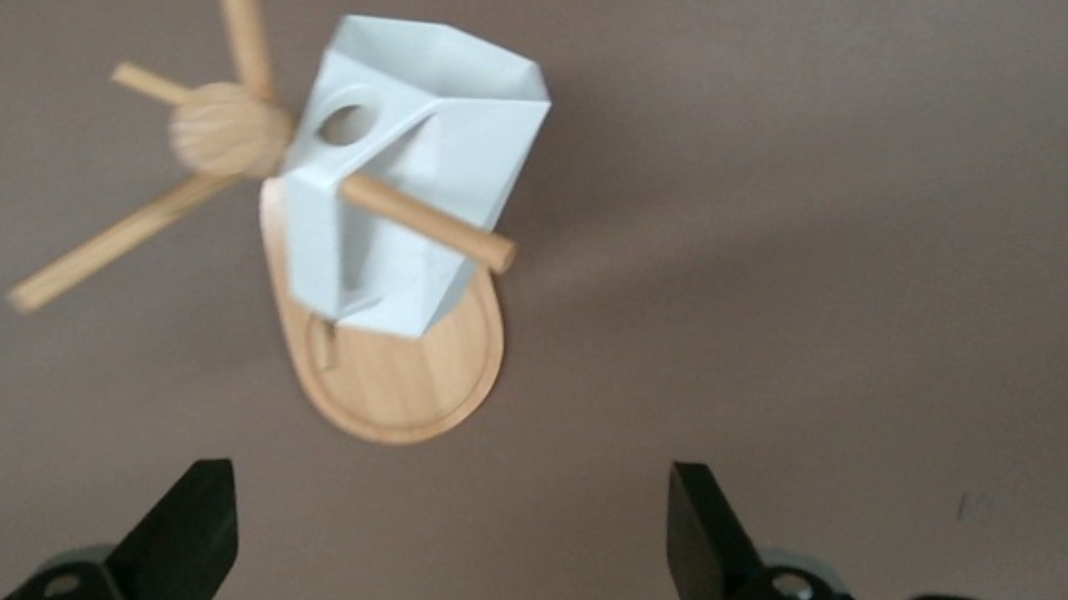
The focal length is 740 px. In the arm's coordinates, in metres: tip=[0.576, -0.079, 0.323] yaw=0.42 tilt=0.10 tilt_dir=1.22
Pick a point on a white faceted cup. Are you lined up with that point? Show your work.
White faceted cup: pixel (420, 168)
Going straight down, the gripper lands at: (449, 316)
Error right in the image: about -0.007 m
Error up in the image: about 0.079 m
Image right, in the arm's axes = (cos(yaw), sin(yaw)) = (cos(0.42), sin(0.42)) = (0.913, 0.408)
Image up, in the arm's axes = (-sin(yaw), cos(yaw)) = (-0.408, 0.913)
Move = error right * image right + error up * image up = -0.007 * (0.913, 0.408) + 0.079 * (-0.408, 0.913) = (-0.039, 0.069) m
New position = tip + move = (0.576, -0.079) + (-0.039, 0.069) = (0.537, -0.010) m
Distance to move = sqrt((-0.039)^2 + 0.069^2) = 0.079 m
Lined up (within 0.02 m)? 0.079 >= 0.02, so no
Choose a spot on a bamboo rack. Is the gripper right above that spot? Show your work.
Bamboo rack: pixel (392, 386)
Going straight down, the gripper lands at: (449, 316)
Error right in the image: about -0.038 m
Error up in the image: about -0.046 m
Image right, in the arm's axes = (cos(yaw), sin(yaw)) = (cos(0.42), sin(0.42)) = (0.913, 0.408)
Image up, in the arm's axes = (-sin(yaw), cos(yaw)) = (-0.408, 0.913)
Move = error right * image right + error up * image up = -0.038 * (0.913, 0.408) + (-0.046) * (-0.408, 0.913) = (-0.016, -0.058) m
New position = tip + move = (0.576, -0.079) + (-0.016, -0.058) = (0.560, -0.137) m
Distance to move = sqrt((-0.016)^2 + (-0.058)^2) = 0.060 m
Lined up (within 0.02 m)? 0.060 >= 0.02, so no
